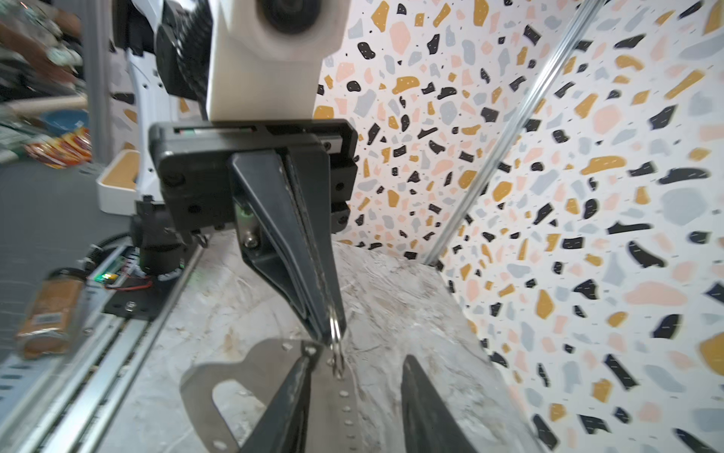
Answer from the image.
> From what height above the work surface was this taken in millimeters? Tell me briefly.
The lens's height over the work surface is 412 millimetres.
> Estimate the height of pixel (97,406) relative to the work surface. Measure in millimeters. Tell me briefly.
Relative to the work surface, the height of pixel (97,406) is 0 millimetres.
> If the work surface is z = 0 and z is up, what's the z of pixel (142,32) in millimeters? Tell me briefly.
Pixel (142,32) is 347 millimetres above the work surface.
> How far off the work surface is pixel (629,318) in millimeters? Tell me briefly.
Measured up from the work surface, pixel (629,318) is at 275 millimetres.
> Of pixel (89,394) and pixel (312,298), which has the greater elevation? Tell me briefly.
Of pixel (89,394) and pixel (312,298), pixel (312,298) is higher.
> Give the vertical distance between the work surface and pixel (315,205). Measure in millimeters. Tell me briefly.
Relative to the work surface, the height of pixel (315,205) is 363 millimetres.
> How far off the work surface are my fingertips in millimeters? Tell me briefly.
The tool tip's height over the work surface is 330 millimetres.
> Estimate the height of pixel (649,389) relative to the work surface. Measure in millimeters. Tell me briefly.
Measured up from the work surface, pixel (649,389) is at 211 millimetres.
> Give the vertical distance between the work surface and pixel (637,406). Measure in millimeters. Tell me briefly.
Relative to the work surface, the height of pixel (637,406) is 179 millimetres.
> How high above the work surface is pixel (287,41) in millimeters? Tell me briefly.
Pixel (287,41) is 413 millimetres above the work surface.
